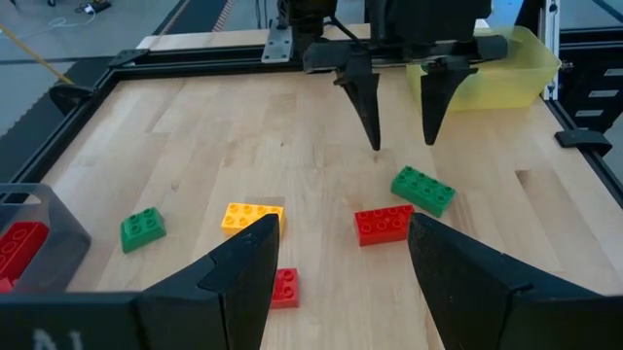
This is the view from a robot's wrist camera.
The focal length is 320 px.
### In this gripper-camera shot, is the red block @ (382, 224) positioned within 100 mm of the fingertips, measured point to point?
no

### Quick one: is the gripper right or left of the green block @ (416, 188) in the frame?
left

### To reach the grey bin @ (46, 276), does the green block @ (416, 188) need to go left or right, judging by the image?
left

